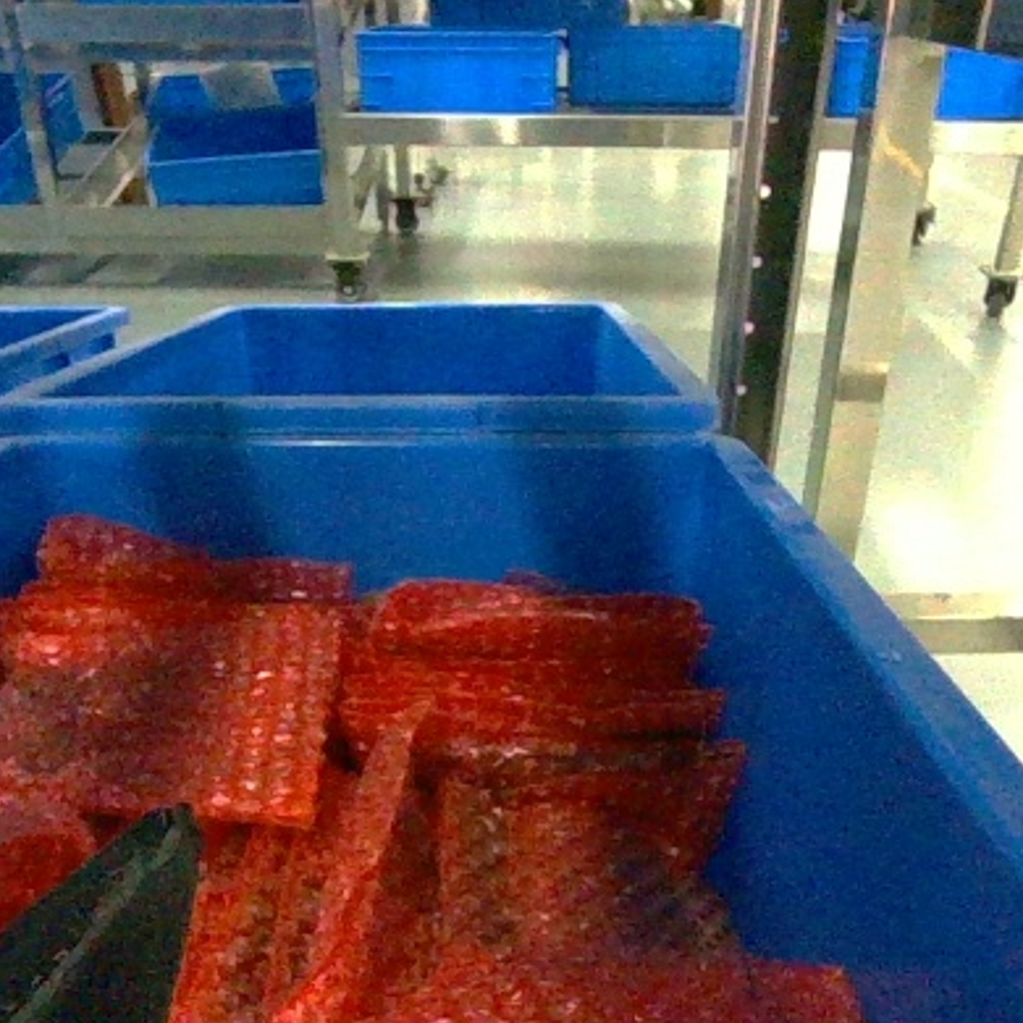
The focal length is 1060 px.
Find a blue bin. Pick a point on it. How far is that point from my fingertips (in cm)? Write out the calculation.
Where the fingertips would meet: at (613, 840), depth ≈ 10.1 cm
Blue bin: at (253, 368), depth ≈ 92.2 cm
Forward = object depth - fingertip depth = 92.2 - 10.1 = 82.1 cm
Right of the fingertips ≈ -24.2 cm
Down from the fingertips ≈ -22.8 cm
Total distance = √(forward² + right² + down²) = √(82.1² + (-24.2)² + (-22.8)²) = 88.6 cm
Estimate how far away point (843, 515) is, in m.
0.786
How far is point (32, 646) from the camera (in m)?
0.422
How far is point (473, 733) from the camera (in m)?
0.392
